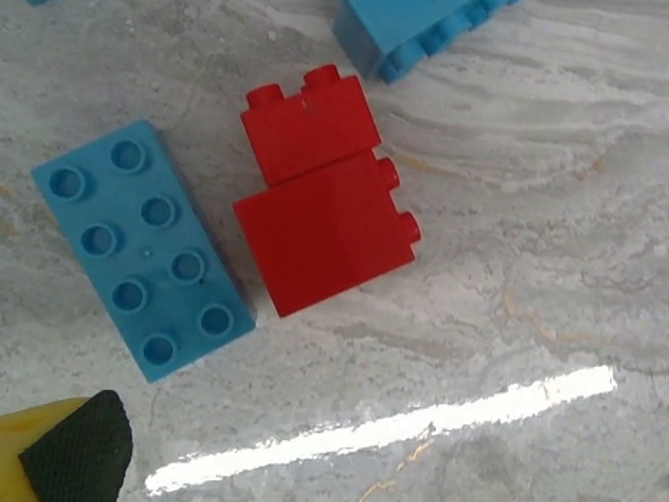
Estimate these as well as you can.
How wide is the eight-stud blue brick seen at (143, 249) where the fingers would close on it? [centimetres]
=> 3.2 centimetres
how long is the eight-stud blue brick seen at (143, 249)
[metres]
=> 0.063 metres
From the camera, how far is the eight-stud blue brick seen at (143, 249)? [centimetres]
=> 14.7 centimetres
